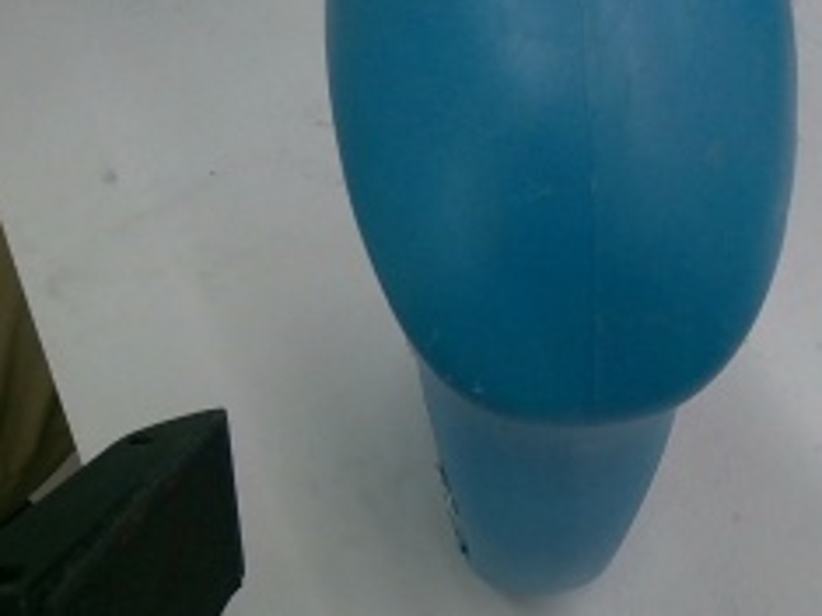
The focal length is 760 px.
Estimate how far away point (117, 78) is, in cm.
29.3
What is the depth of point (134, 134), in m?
0.28
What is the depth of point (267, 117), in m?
0.28
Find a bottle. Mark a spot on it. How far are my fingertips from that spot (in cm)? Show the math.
Where the fingertips would meet: at (563, 442), depth: about 11.2 cm
Bottle: at (557, 243), depth: about 7.3 cm
Forward = object depth - fingertip depth = 7.3 - 11.2 = -3.9 cm
Right of the fingertips: about -0.4 cm
Down from the fingertips: about -2.1 cm
Total distance = sqrt(forward^2 + right^2 + down^2) = sqrt((-3.9)^2 + (-0.4)^2 + (-2.1)^2) = 4.4 cm
